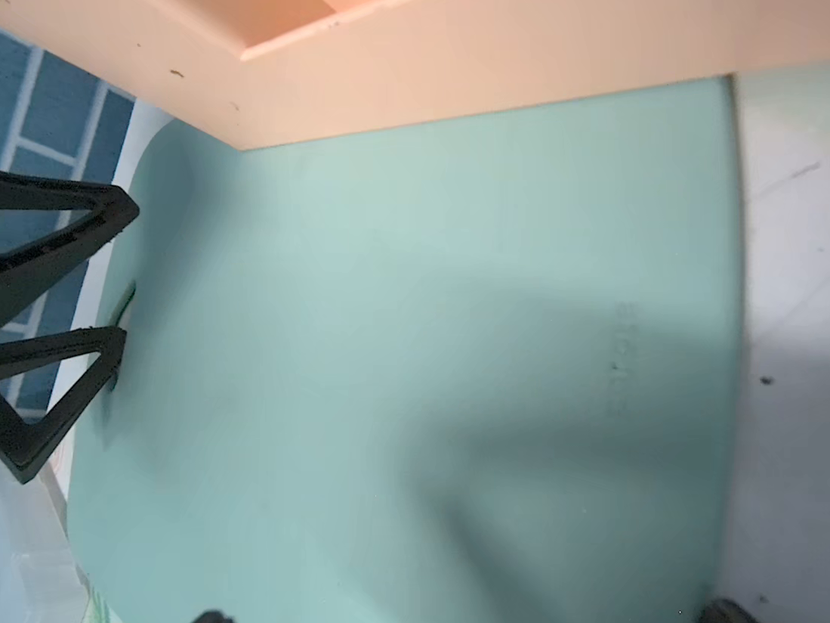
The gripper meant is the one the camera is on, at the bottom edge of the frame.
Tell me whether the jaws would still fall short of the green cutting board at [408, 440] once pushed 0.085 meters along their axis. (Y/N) N
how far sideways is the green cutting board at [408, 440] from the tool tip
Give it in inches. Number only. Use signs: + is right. -0.4
